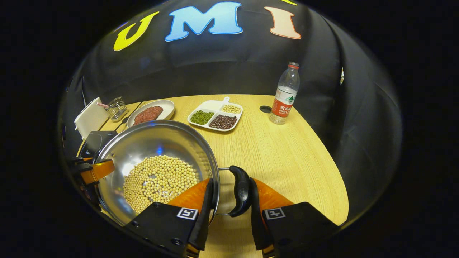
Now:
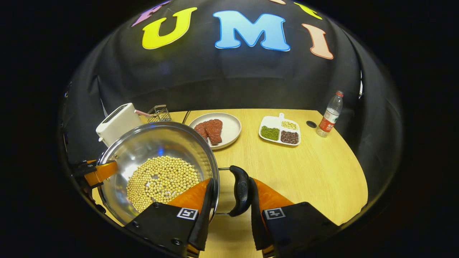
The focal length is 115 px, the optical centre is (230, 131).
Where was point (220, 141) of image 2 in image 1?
hidden
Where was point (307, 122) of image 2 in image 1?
[261, 107]
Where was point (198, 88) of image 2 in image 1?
[151, 79]
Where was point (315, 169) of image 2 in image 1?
[247, 164]
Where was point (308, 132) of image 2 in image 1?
[256, 118]
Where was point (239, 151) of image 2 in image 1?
hidden
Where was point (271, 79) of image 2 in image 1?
[220, 63]
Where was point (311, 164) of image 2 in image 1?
[243, 156]
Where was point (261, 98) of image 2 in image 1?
[210, 84]
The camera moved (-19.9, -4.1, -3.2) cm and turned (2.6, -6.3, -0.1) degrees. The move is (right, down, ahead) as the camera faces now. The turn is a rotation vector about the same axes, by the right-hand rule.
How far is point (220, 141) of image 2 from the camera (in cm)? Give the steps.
Same point in image 1: hidden, so can't triangulate
Depth ≈ 38.1 cm
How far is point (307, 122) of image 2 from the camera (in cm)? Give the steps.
Same point in image 1: (261, 107)
Lens distortion: too large to triangulate
Depth ≈ 47.7 cm
